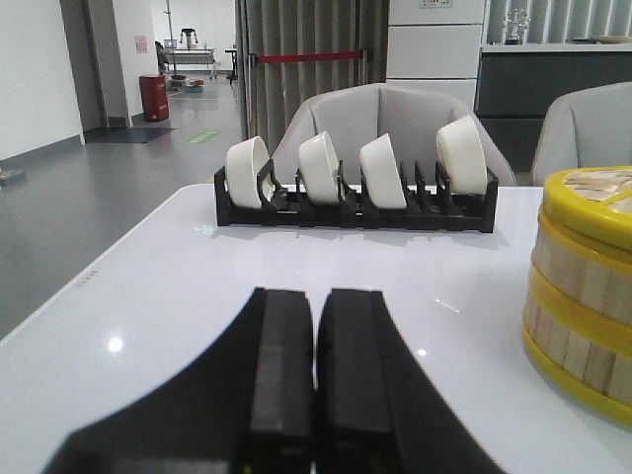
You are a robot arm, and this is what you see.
What's the camera's distance to the spot at pixel (439, 408) (m)? Number only. 0.078
Does the spot at pixel (413, 217) lie farther from the camera than the spot at pixel (253, 415)? Return a boolean. true
How far from the camera would you say the spot at pixel (520, 202) is (m)? Number only. 0.814
I want to know how far the spot at pixel (144, 355) is from the camera. Report lengths in m. Number only. 0.432
depth from camera for the spot at pixel (121, 303)
Report lengths in m. Number only. 0.518
Say whether the spot at pixel (39, 438) is located less than 0.2 metres from the camera that shot this. Return a boolean. false
How far is the spot at pixel (39, 438) from the spot at pixel (121, 303) (m)? Number only. 0.187
how far away is the spot at pixel (144, 355) from the spot at pixel (413, 217)
Report lengths in m. Number only. 0.409
